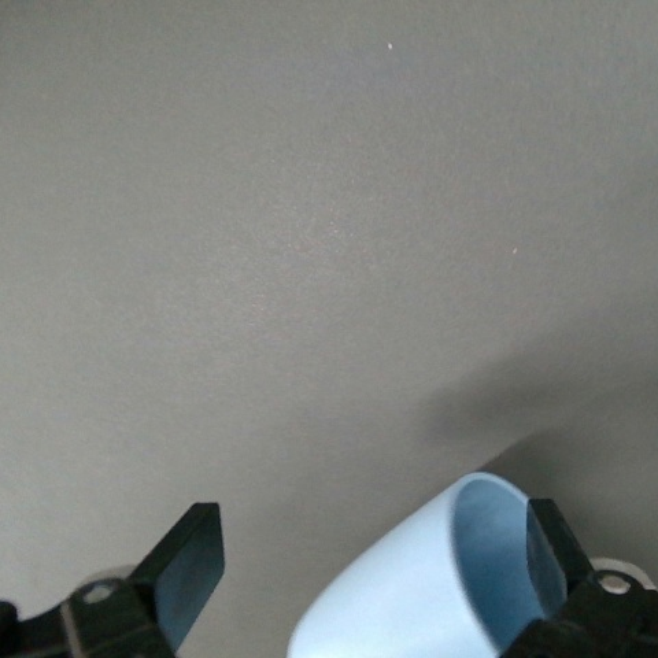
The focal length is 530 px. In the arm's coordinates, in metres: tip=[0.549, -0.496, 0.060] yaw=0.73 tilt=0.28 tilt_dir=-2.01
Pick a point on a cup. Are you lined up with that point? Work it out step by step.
Cup: at (406, 603)
Where the gripper would land: (427, 448)
Offset right in the picture ≈ 0.012 m (measured in the arm's xy plane; from this camera angle, the point appears left of the landing spot)
Offset up in the picture ≈ -0.017 m
Picture right, in the arm's axes = (cos(yaw), sin(yaw)) = (cos(0.73), sin(0.73)) = (0.745, 0.667)
Picture up, in the arm's axes = (-sin(yaw), cos(yaw)) = (-0.667, 0.745)
Move = offset right · picture right + offset up · picture up = 0.012 · (0.745, 0.667) + (-0.017) · (-0.667, 0.745) = (0.020, -0.005) m
New position = tip + move = (0.549, -0.496) + (0.020, -0.005) = (0.569, -0.501) m
Length of the move = √(0.020² + (-0.005)²) = 0.021 m
Lined up (within 0.02 m)? 0.021 ≥ 0.02, so no
